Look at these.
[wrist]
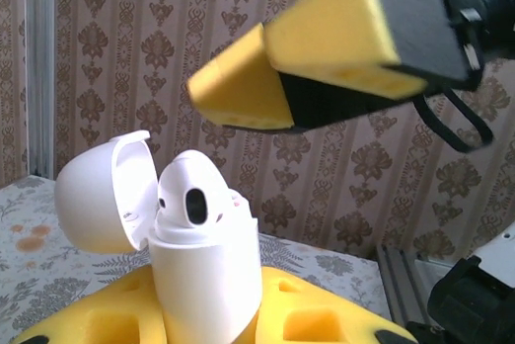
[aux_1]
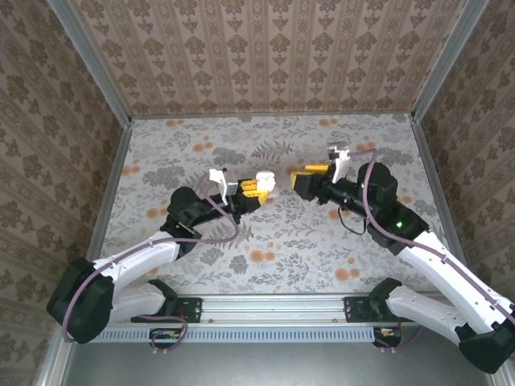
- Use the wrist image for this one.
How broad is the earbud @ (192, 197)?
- That'd be about 1.3 centimetres.
